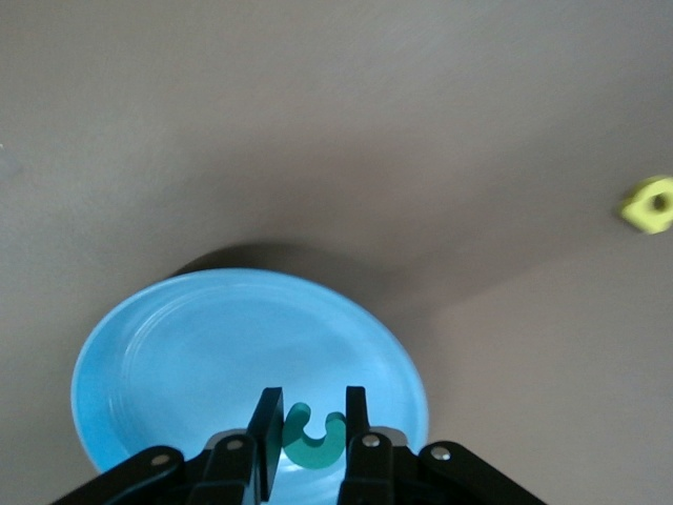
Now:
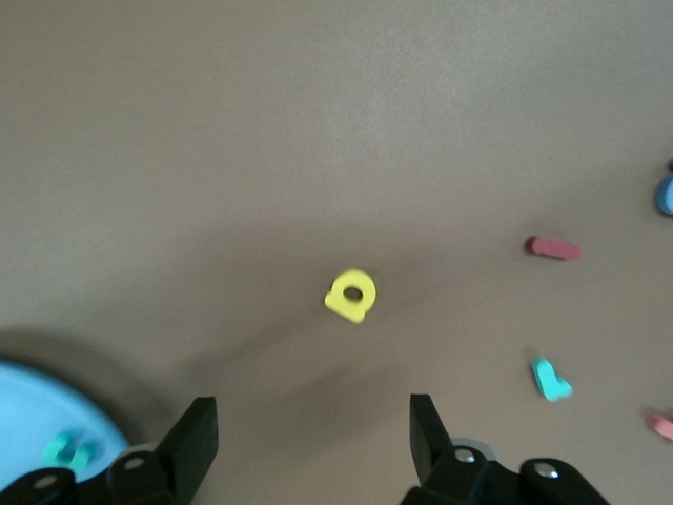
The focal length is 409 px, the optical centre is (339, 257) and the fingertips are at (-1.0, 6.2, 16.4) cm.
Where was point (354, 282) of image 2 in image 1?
[666, 188]
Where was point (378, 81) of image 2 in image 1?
out of view
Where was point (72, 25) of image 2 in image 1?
out of view
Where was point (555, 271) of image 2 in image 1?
out of view
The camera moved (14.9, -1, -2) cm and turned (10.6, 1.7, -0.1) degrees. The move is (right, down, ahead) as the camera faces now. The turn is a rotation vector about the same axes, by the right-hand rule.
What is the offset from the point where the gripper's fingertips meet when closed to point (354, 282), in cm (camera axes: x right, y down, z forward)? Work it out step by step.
Same point in image 1: (666, 188)
Lens distortion: small
Without the rotation = (666, 188) rotated by (-10.6, -1.7, 0.1) degrees = (642, 266)
Parallax in x = 642 - 354 = 288 px
Pixels from centre = 642 - 339 = 303 px
Depth = (focal length * move right - pixels from centre * move ahead) / parallax = (409 * 14.9 - 303 * (-2)) / 288 = (6094.1 - (-606)) / 288 = 6700.1 / 288 = 23.3 cm
Right of the camera = (x - centre x) * depth / focal length = (354 - 339) * 23.3 / 409 = 0.9 cm
Down from the camera = (y - centre y) * depth / focal length = (282 - 257) * 23.3 / 409 = 1.4 cm
From the fingertips = (right, down, depth) - fingertips = (0.9, 1.4, 23.3) - (-1.0, 6.2, 16.4) = (1.9, -4.8, 6.9) cm
Between the fingers? no
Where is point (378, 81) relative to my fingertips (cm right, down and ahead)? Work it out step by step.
Same point in image 1: out of view, so can't triangulate
Depth ≈ 21.3 cm
Right of the camera = (x - centre x) * depth / focal length = (378 - 339) * 21.3 / 409 = 2.0 cm
Down from the camera = (y - centre y) * depth / focal length = (81 - 257) * 21.3 / 409 = -9.2 cm
From the fingertips = (right, down, depth) - fingertips = (2.0, -9.2, 21.3) - (-1.0, 6.2, 16.4) = (3.0, -15.4, 4.9) cm
Between the fingers? no
